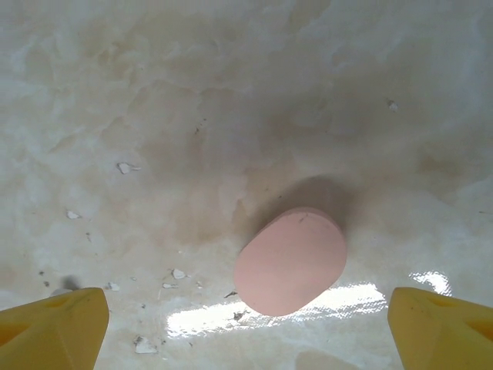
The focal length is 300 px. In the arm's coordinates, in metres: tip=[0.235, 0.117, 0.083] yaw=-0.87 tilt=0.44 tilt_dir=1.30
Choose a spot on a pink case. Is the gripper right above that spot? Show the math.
Pink case: at (292, 260)
Going straight down, the gripper lands at: (275, 253)
Offset right in the picture ≈ 0.008 m
Offset up in the picture ≈ -0.003 m
Picture right, in the arm's axes = (cos(yaw), sin(yaw)) = (cos(-0.87), sin(-0.87)) = (0.645, -0.764)
Picture up, in the arm's axes = (-sin(yaw), cos(yaw)) = (0.764, 0.645)
Move = offset right × picture right + offset up × picture up = 0.008 × (0.645, -0.764) + (-0.003) × (0.764, 0.645) = (0.003, -0.008) m
Goal = tip + move = (0.235, 0.117) + (0.003, -0.008) = (0.238, 0.109) m
Distance to move = √(0.003² + (-0.008)²) = 0.009 m
Lined up (within 0.02 m)? 0.009 < 0.02, so yes
